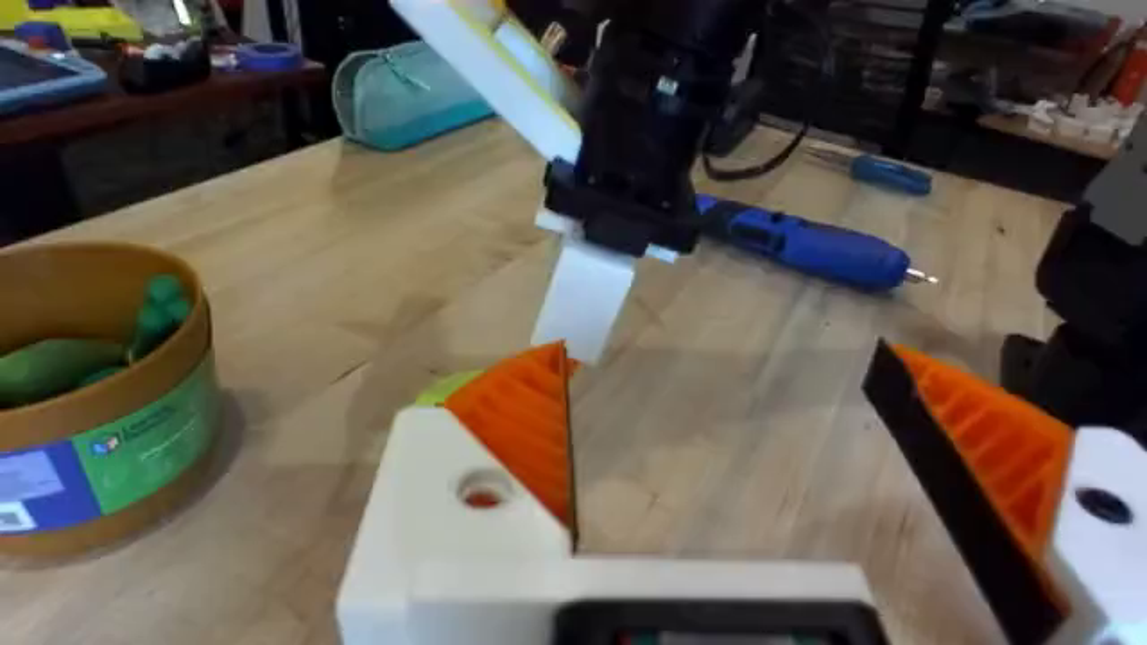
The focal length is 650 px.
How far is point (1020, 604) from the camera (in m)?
0.11
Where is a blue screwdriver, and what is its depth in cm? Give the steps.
Position in the image: (800, 242)
Endpoints: (796, 272), (811, 220)
Size in the image = √((811 − 796)² + (272 − 220)²) = 54 px
Physical size ≈ 4.7 cm
Distance from the camera = focal length × physical size / size in the image = 650 × 4.7 / 54 = 56.6 cm
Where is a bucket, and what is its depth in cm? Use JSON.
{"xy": [99, 404], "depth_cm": 25.9}
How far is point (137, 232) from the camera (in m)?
0.54
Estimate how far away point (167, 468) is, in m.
0.30
